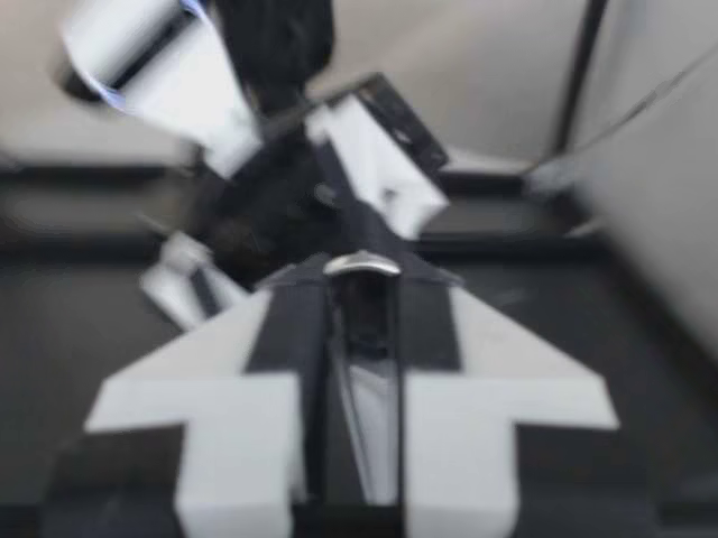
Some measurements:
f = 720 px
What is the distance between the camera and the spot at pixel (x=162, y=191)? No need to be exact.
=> 870 mm
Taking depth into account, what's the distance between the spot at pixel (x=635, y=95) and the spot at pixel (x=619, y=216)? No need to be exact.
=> 156 mm
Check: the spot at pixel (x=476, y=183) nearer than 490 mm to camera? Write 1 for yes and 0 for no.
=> 0
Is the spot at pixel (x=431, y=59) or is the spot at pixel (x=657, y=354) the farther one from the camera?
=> The spot at pixel (x=431, y=59)
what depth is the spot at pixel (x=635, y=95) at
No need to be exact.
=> 880 mm
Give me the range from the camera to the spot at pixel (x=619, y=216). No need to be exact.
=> 940 mm
